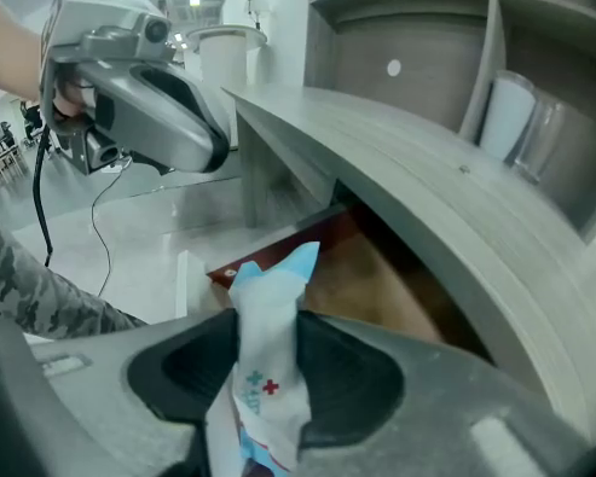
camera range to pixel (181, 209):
32.0 inches
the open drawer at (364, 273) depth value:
7.6 inches
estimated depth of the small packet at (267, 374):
3.4 inches
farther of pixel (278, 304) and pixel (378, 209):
Pixel (278, 304)
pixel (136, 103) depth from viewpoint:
2.0 inches
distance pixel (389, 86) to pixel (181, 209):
40.0 inches
